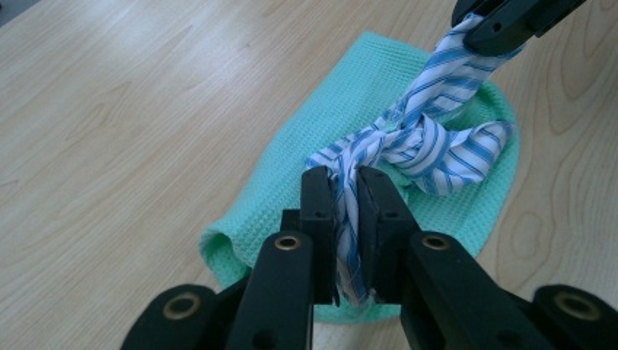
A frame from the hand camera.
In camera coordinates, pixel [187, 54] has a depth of 25.0 centimetres.
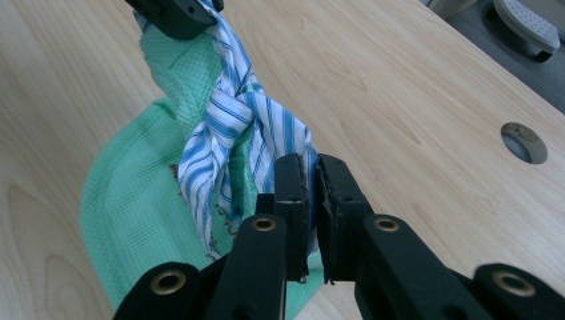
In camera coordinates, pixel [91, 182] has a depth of 19.4 centimetres.
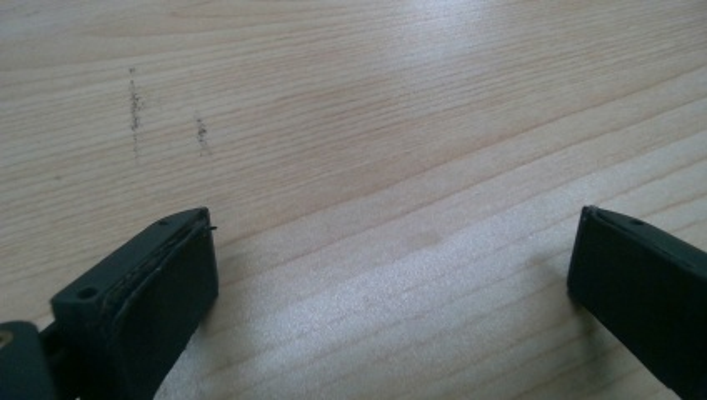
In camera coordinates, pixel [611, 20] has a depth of 14.2 centimetres.
